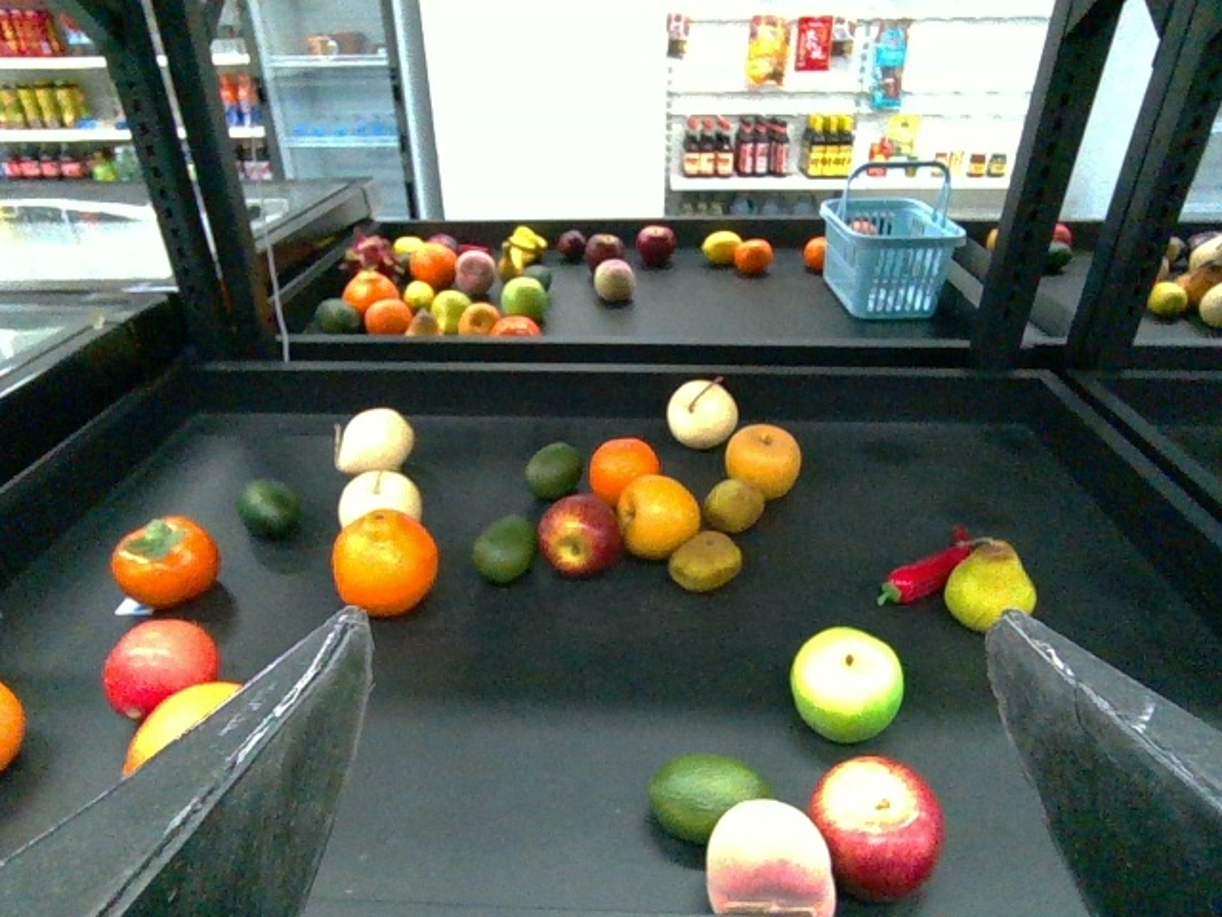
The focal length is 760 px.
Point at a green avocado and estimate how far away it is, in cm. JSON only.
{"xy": [707, 795], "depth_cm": 49.9}
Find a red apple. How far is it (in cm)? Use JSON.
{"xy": [575, 532], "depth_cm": 72.6}
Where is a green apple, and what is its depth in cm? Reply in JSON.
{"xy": [848, 682], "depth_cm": 56.1}
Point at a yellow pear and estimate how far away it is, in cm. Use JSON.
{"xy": [991, 583], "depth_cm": 65.7}
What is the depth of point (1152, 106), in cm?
90.8
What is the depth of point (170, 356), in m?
1.019
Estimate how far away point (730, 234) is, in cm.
167.2
